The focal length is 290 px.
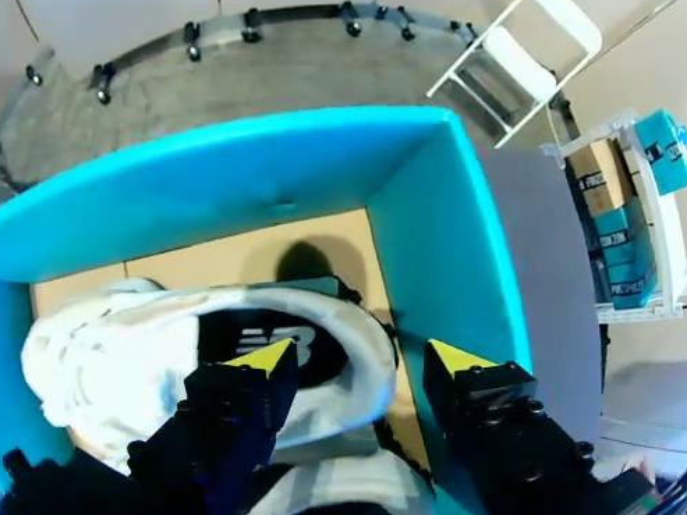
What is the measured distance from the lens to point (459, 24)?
4.430ft

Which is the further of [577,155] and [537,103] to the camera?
[537,103]

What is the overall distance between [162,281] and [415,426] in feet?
0.808

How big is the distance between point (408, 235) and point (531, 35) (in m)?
2.053

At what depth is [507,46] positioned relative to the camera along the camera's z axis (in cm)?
88.9

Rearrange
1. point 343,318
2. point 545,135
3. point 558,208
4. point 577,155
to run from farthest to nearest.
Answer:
1. point 545,135
2. point 577,155
3. point 558,208
4. point 343,318

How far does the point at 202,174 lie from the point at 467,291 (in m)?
0.132

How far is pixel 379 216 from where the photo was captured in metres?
0.215

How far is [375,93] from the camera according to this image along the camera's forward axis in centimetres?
117.1

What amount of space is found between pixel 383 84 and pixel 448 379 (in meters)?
1.404

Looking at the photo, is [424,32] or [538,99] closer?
[538,99]

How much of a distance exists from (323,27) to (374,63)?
366mm

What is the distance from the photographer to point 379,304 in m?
0.237

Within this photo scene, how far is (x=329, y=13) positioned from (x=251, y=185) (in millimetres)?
1706

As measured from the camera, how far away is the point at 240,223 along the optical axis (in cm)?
19.3

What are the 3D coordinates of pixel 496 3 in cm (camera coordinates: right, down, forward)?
(92.7, -156.1, 110.5)

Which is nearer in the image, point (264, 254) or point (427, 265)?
point (427, 265)

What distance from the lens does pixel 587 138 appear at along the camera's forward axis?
82.8 centimetres

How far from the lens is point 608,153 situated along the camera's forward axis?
0.762m

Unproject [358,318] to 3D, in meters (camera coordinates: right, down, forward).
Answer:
(0.006, 0.026, 0.123)

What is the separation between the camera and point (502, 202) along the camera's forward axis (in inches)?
11.28

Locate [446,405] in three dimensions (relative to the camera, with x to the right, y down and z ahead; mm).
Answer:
(32, 48, 81)

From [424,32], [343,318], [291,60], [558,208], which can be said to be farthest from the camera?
[424,32]
